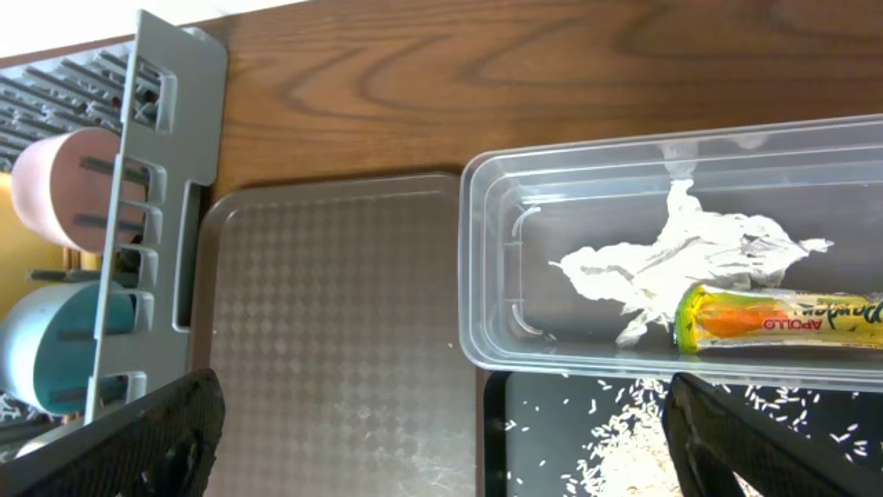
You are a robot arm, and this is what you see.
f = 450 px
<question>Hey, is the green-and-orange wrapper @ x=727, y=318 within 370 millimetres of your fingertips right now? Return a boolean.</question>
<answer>true</answer>
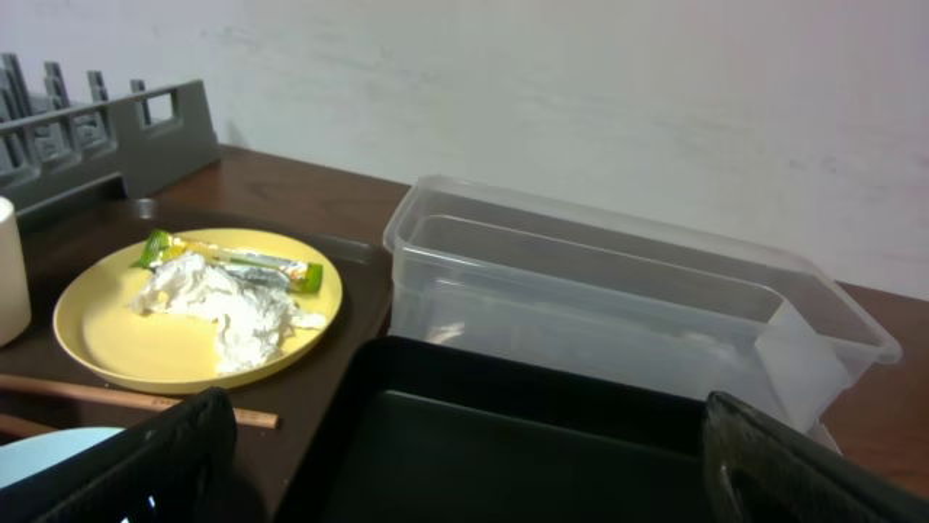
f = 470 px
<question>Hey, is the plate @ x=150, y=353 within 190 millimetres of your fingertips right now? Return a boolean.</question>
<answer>false</answer>
